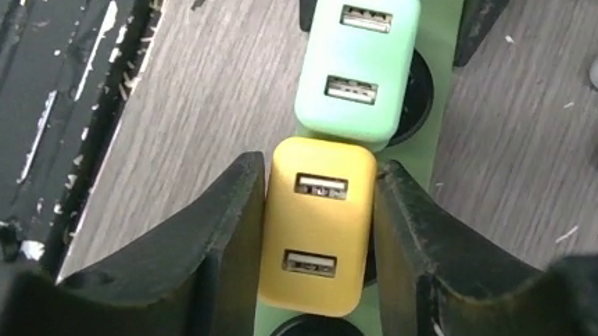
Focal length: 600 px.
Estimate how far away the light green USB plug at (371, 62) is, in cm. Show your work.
Real size ≈ 2.6 cm
Edges: (307, 49), (409, 71)
Size in pixels = sqrt((409 - 307)^2 + (71 - 49)^2) = 104 px
Depth = focal length * real size / size in pixels = 600 * 2.6 / 104 = 15.0 cm
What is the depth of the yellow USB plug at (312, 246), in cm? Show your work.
Real size ≈ 4.1 cm
Edges: (304, 311), (327, 142)
Size in pixels = sqrt((327 - 304)^2 + (311 - 142)^2) = 171 px
Depth = focal length * real size / size in pixels = 600 * 4.1 / 171 = 14.4 cm
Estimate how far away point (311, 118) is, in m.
0.15
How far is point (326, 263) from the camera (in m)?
0.14
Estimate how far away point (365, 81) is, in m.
0.15
